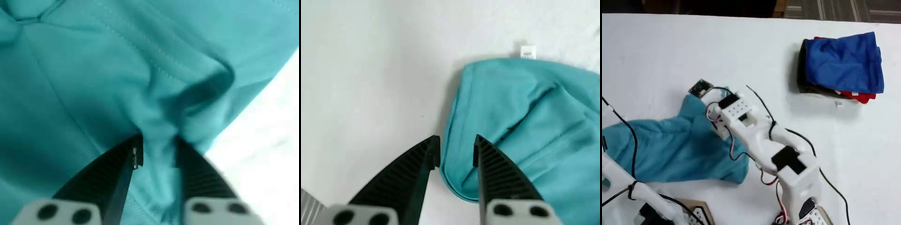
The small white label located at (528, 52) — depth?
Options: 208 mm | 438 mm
208 mm
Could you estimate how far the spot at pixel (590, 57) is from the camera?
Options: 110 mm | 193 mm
193 mm
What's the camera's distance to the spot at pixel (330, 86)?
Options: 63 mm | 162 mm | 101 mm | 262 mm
262 mm
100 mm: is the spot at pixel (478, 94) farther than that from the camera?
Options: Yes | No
Yes
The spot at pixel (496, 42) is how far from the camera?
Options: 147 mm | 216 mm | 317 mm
216 mm
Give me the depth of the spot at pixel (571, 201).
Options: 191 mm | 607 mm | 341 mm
191 mm
